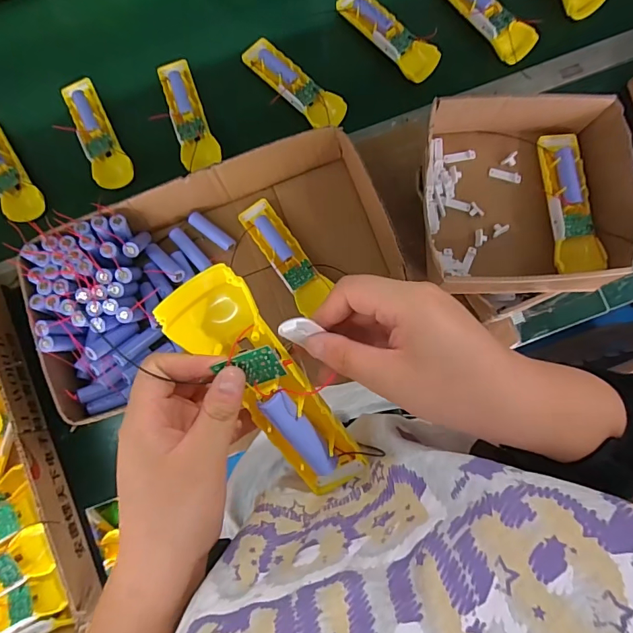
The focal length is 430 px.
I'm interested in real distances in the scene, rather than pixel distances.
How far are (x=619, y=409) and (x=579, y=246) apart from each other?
33.3cm

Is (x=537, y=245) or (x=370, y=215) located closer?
(x=537, y=245)

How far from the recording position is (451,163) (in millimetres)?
500

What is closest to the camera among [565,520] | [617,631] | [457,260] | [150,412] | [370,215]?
[617,631]

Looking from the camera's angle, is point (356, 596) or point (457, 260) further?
point (457, 260)

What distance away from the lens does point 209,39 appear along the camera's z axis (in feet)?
2.868

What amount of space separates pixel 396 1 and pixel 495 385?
676 millimetres

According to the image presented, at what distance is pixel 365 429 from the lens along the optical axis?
0.291 metres

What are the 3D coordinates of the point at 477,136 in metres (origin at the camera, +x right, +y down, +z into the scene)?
(0.192, -0.214, 0.506)

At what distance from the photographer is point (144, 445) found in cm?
20.9

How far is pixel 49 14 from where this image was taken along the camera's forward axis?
2.337 feet

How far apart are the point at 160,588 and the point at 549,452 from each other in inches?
7.76

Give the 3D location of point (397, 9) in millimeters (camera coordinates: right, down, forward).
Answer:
(122, -463, 642)

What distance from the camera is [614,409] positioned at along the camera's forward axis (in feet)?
0.683

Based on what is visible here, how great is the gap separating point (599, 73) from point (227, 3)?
0.686 meters

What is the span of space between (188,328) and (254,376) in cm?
4.6

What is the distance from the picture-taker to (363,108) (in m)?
0.781

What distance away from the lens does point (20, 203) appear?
560mm

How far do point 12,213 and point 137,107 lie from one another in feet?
0.954

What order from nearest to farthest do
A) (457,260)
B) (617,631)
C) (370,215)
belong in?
(617,631), (457,260), (370,215)

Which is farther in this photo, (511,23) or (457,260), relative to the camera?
(511,23)

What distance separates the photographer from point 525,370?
0.659 ft

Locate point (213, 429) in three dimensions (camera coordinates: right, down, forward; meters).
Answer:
(-0.052, 0.057, 0.215)
